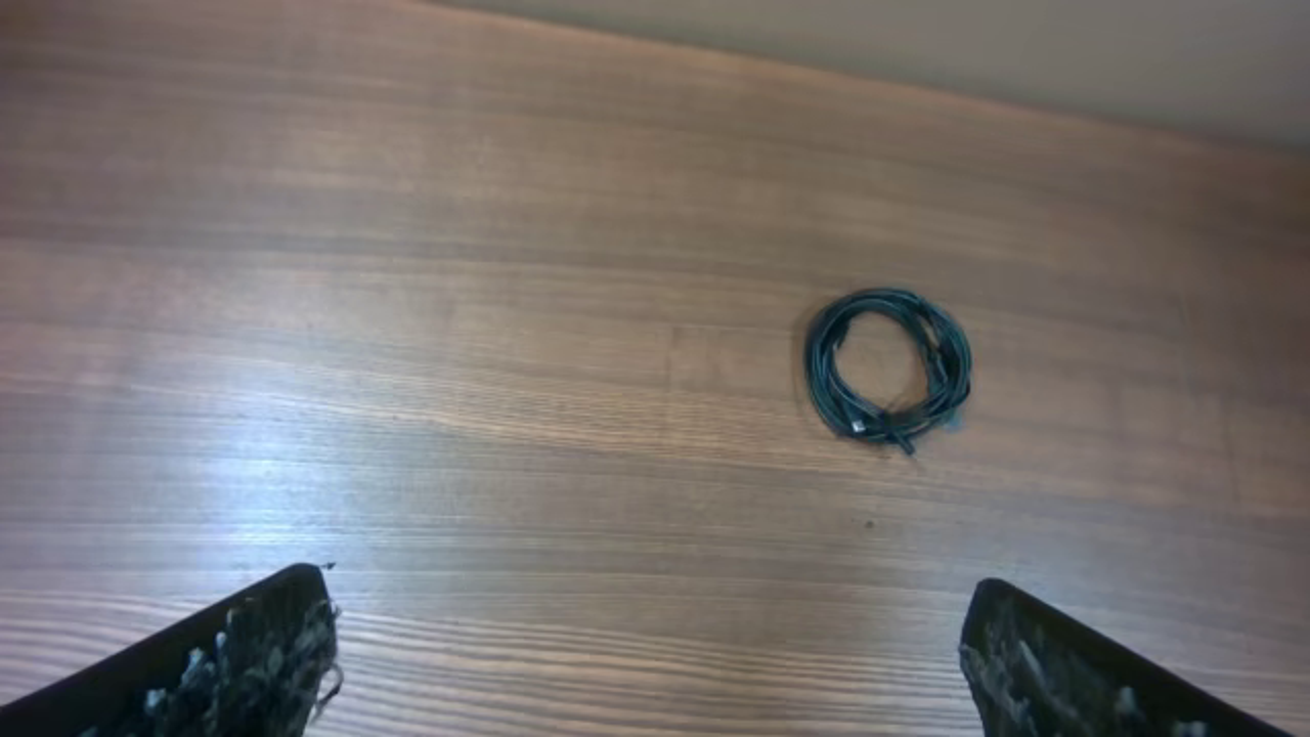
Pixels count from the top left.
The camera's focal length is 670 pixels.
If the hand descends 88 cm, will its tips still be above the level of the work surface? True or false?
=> False
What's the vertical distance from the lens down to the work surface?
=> Around 46.3 cm
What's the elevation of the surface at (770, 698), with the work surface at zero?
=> Around 0.0 cm
